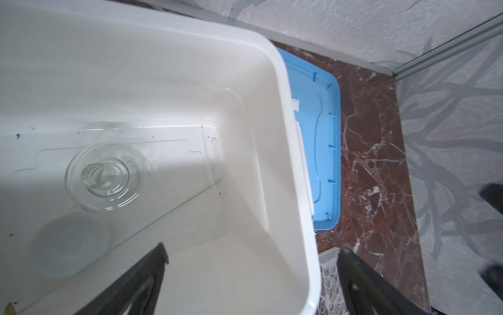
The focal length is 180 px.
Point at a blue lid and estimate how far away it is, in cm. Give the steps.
Location: (313, 84)
Endpoints: (307, 62), (338, 218)
Span in pixels = √((338 - 307)² + (218 - 62)²) = 159 px
True span ≈ 33.1 cm
Distance from the camera = focal length · true span / span in pixels = 180 · 33.1 / 159 = 37.5 cm
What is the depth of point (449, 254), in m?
0.524
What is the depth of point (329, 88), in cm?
43.2
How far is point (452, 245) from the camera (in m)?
0.519
